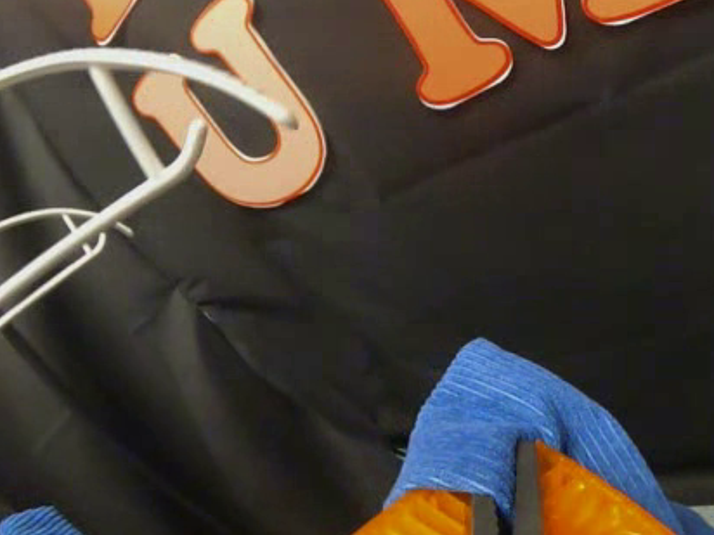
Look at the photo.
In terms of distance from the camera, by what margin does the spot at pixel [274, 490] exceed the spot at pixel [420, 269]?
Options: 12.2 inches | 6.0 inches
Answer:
6.0 inches
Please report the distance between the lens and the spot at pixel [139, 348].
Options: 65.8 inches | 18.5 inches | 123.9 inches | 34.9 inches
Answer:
34.9 inches
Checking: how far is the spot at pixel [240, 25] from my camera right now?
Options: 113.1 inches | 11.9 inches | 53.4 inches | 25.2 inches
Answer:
25.2 inches
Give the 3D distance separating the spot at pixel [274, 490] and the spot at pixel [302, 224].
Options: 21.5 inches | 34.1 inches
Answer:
21.5 inches
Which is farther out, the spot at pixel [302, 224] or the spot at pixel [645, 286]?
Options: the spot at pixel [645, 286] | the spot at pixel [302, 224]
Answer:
the spot at pixel [302, 224]
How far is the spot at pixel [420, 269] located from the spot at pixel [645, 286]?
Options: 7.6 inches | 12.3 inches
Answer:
12.3 inches
